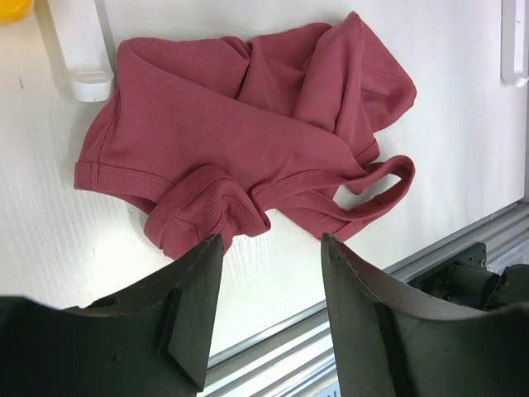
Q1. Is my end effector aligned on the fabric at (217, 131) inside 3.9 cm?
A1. no

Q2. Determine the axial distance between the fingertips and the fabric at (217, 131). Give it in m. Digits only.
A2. 0.121

